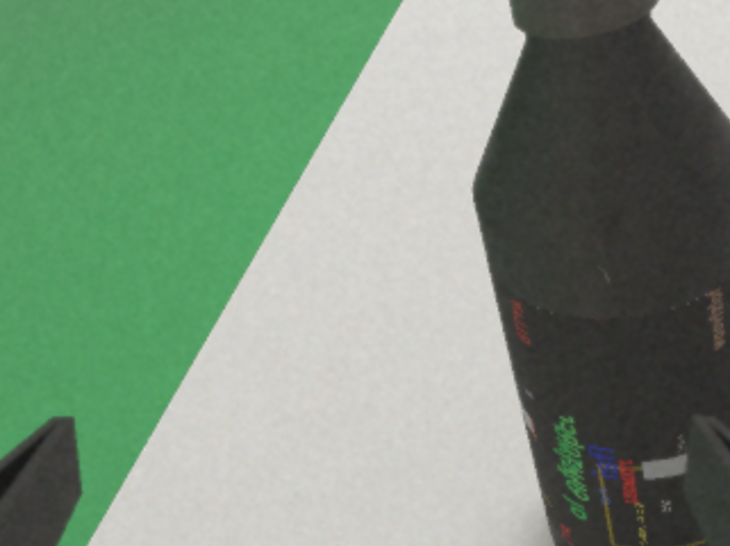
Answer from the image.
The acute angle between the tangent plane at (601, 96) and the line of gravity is 28°.
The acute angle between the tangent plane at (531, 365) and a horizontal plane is 89°.
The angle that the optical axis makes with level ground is 36°.
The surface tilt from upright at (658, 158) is 28°.
